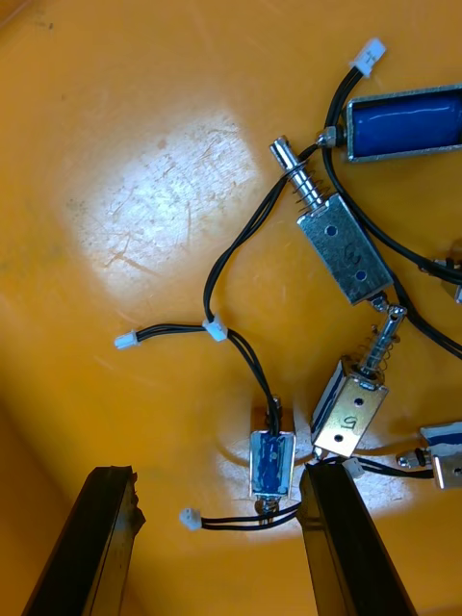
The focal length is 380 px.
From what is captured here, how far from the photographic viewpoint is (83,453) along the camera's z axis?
0.17 metres

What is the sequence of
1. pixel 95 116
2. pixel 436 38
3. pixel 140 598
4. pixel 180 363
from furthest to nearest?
pixel 140 598, pixel 180 363, pixel 95 116, pixel 436 38

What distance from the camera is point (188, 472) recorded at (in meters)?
0.16

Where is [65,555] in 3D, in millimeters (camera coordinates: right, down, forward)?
(-31, 51, 74)

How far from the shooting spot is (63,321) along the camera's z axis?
0.15 metres

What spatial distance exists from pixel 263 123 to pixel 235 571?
0.610 ft

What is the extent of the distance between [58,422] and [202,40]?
15.5 cm

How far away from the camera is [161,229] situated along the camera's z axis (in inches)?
5.09

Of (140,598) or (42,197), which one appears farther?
(140,598)

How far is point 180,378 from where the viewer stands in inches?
5.71

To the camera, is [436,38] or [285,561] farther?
[285,561]

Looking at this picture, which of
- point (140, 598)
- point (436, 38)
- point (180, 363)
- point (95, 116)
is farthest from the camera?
point (140, 598)

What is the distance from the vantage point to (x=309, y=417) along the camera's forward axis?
13.9 centimetres

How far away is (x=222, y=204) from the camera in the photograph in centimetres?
12.3

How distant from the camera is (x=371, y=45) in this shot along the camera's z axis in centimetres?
9.9

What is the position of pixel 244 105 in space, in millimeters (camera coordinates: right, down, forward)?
(7, -58, 113)

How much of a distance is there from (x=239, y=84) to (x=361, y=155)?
0.141 ft

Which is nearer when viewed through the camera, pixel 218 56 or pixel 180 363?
pixel 218 56

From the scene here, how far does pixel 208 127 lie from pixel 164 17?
0.03 m

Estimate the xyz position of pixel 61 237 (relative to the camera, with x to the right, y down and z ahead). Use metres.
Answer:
(-0.059, -0.022, 0.138)

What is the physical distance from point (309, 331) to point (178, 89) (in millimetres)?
88

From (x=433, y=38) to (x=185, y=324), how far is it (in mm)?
112

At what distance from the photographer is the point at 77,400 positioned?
0.16 m
